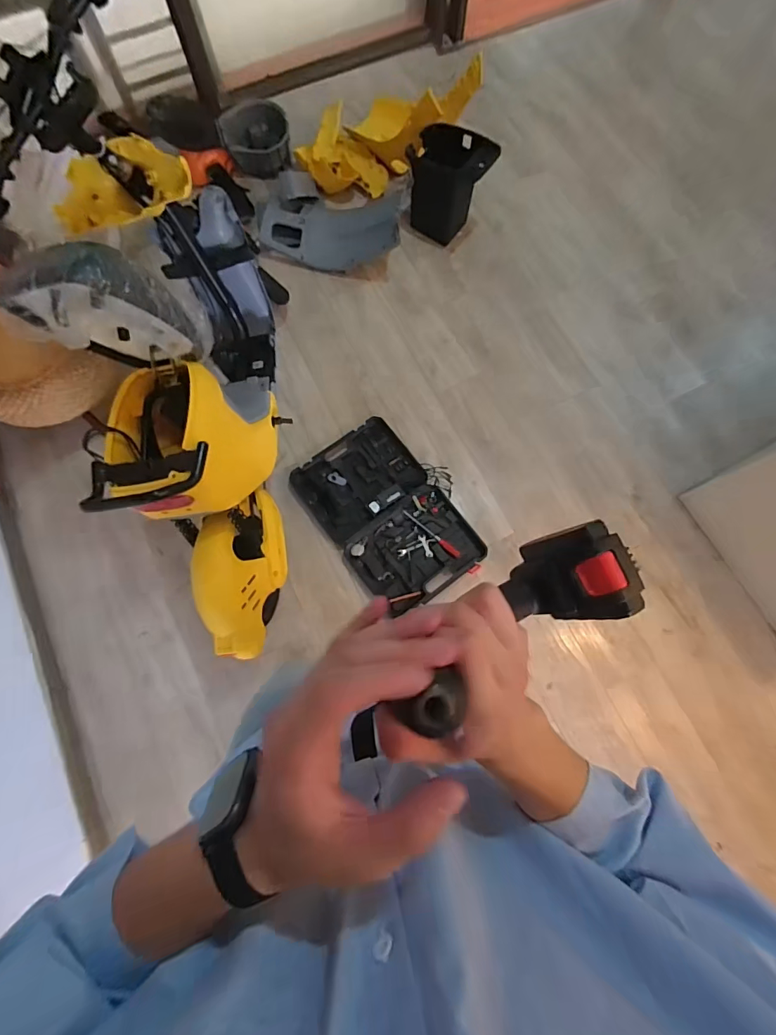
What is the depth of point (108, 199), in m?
0.985
